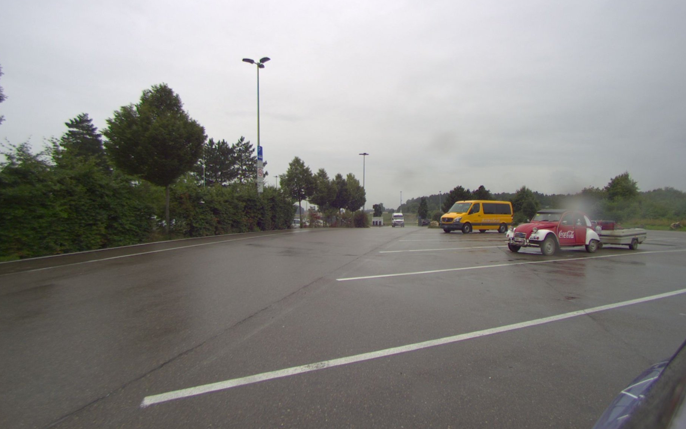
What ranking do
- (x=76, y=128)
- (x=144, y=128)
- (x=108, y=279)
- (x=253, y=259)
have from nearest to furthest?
1. (x=108, y=279)
2. (x=253, y=259)
3. (x=144, y=128)
4. (x=76, y=128)

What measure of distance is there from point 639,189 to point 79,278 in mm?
90654

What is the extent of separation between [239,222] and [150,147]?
6877 millimetres

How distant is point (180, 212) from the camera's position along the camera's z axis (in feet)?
51.9

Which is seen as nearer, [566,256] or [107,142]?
[566,256]

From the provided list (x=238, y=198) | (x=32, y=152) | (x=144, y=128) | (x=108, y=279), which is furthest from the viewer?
(x=238, y=198)

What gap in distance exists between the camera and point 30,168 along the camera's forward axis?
9.97m

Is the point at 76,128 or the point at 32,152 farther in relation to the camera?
the point at 76,128

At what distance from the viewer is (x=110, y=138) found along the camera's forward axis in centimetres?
1418

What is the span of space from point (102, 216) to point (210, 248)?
3.60m

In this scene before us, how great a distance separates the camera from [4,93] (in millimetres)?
9223

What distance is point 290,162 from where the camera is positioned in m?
29.2

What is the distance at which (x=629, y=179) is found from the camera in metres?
73.9

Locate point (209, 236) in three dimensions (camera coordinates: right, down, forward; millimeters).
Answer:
(-6091, 957, 16910)

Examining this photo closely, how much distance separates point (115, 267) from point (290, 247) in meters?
5.77

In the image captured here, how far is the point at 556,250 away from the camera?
12.5 metres

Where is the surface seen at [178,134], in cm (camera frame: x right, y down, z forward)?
(-641, -300, 1426)

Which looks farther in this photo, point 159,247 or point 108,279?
point 159,247

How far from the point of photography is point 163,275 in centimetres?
759

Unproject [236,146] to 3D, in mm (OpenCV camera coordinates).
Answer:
(-14817, -9084, 51223)

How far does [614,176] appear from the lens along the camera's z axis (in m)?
76.0

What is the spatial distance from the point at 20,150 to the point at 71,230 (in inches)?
98.3

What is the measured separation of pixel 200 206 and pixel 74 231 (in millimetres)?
6157
